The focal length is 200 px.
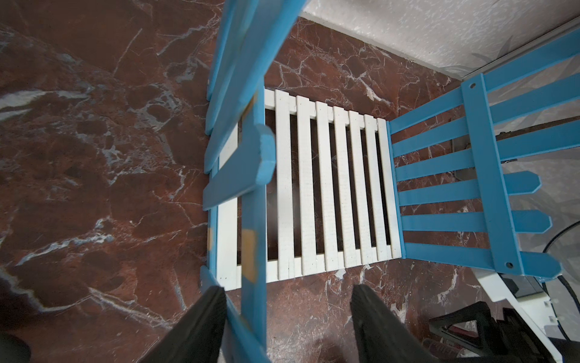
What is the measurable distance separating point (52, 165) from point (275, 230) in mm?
199

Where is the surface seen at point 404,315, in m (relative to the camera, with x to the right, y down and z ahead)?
(0.178, 0.194, 0.313)

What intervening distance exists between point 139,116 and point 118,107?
1.8cm

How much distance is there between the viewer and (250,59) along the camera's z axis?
0.08 metres

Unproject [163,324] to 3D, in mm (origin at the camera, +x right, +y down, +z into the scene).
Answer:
(-111, 120, 180)

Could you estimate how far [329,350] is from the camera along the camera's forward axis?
24.6cm

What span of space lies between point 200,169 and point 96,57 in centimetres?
13.2

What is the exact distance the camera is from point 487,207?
23.3cm

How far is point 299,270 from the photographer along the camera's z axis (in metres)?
0.23

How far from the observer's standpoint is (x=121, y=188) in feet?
0.60

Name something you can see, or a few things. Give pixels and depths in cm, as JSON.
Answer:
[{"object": "shelf", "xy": [313, 188], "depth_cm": 27.4}]

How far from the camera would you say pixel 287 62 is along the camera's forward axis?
29.4 cm

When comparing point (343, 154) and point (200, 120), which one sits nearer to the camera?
point (200, 120)

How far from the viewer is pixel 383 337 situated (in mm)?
65

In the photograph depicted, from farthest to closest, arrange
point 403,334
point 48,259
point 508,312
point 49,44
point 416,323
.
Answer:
1. point 416,323
2. point 508,312
3. point 49,44
4. point 48,259
5. point 403,334

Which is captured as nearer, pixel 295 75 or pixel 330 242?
pixel 330 242

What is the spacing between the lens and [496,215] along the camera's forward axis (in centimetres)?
22.6

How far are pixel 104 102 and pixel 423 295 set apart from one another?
49.3 centimetres
